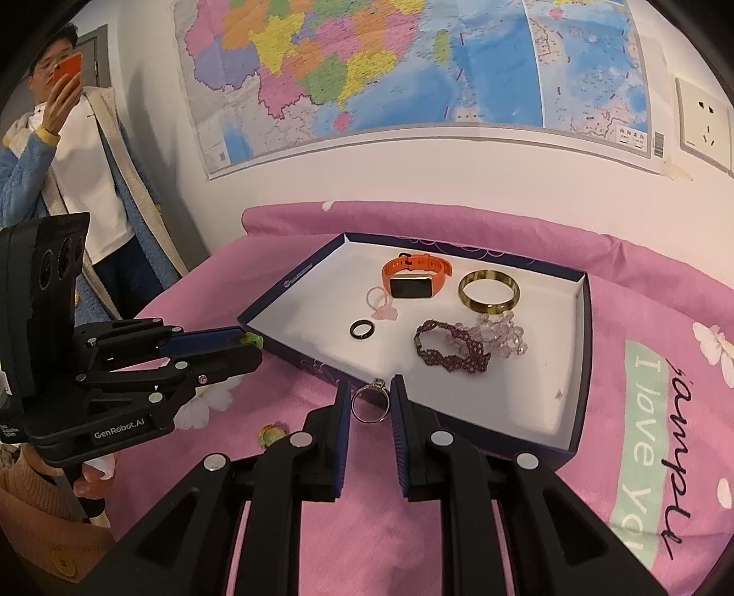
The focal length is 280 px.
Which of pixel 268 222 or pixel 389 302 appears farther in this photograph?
pixel 268 222

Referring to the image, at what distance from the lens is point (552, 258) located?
0.278 meters

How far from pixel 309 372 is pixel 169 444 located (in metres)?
0.156

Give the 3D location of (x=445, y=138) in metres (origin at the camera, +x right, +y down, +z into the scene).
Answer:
(0.095, -0.222, 0.289)

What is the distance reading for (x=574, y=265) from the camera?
0.866ft

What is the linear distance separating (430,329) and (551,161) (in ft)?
0.790

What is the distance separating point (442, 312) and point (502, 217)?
0.160 m

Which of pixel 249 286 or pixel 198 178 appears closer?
pixel 249 286

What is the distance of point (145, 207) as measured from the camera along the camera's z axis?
0.575 m

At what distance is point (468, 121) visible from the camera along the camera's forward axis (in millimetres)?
258

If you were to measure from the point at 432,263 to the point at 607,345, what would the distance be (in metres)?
0.201

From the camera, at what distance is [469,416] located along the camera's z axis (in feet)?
0.571

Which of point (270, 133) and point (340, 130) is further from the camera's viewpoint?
point (270, 133)

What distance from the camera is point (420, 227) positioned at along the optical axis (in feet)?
1.207

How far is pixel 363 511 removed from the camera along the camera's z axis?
0.458 feet

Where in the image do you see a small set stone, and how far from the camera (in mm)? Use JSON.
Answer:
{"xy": [370, 402], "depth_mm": 197}

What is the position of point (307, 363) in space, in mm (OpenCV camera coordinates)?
(-48, 36, 214)

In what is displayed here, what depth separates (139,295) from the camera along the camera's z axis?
640mm
